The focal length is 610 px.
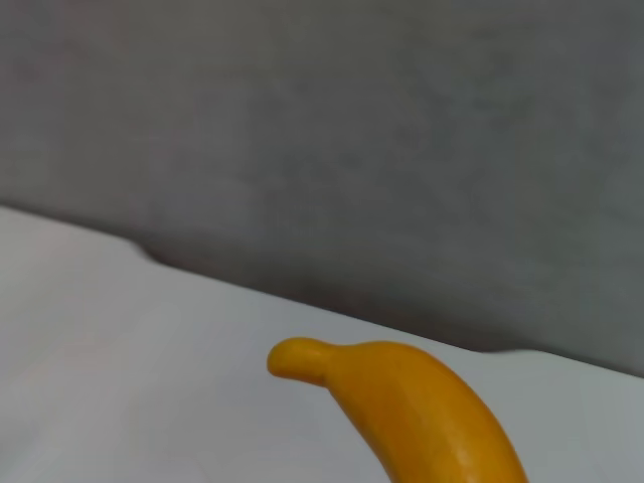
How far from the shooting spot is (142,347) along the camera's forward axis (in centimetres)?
49.6

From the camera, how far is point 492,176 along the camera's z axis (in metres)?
0.438

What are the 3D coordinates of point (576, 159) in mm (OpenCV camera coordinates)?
(164, -55, 408)

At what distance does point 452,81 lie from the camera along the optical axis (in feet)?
1.321

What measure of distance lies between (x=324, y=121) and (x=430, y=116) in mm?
81

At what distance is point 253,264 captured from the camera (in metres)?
0.575

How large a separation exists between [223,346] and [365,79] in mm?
240

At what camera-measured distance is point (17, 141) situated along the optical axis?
23.77 inches

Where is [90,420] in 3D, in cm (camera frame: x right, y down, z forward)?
(-16.8, 12.5, 43.3)

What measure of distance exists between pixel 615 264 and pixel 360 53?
0.799ft

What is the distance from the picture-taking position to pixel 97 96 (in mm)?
543

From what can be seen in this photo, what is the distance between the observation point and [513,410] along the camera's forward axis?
45.3 centimetres

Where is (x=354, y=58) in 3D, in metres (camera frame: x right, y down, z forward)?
(0.018, -0.126, 0.417)

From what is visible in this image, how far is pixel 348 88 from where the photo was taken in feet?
1.420

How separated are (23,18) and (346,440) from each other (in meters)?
0.441

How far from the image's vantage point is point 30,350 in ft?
1.597

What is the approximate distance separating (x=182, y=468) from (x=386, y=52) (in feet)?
1.004

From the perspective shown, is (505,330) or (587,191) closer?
(587,191)

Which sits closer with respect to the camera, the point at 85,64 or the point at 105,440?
the point at 105,440

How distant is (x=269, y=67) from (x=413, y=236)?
17.6 centimetres

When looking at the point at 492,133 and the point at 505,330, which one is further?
the point at 505,330
